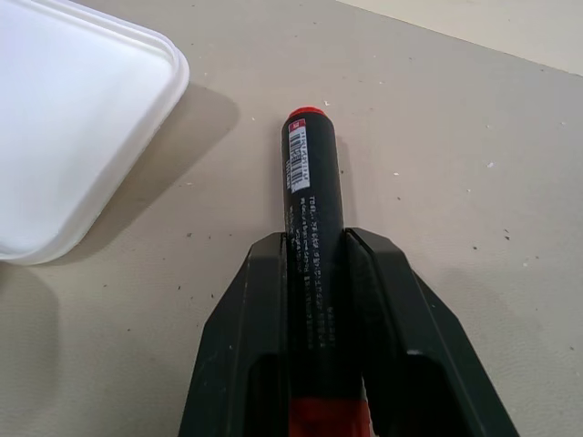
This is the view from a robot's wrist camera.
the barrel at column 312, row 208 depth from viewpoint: 9.6 cm
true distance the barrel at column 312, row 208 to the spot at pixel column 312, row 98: 6.6 cm
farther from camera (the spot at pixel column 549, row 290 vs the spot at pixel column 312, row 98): the spot at pixel column 312, row 98
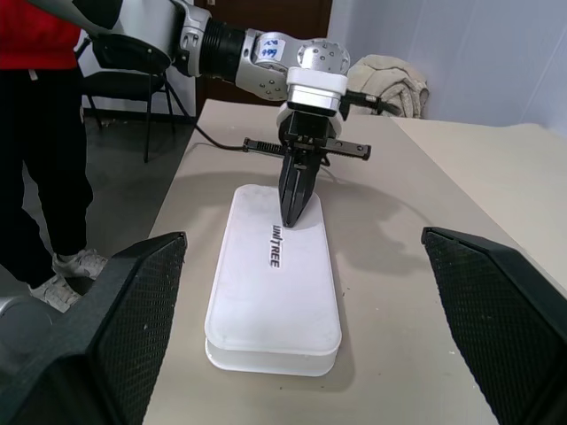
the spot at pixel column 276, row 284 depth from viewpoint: 26.4 cm
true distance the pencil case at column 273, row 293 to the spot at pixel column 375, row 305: 8.4 cm
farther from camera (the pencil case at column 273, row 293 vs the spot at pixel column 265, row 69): the spot at pixel column 265, row 69
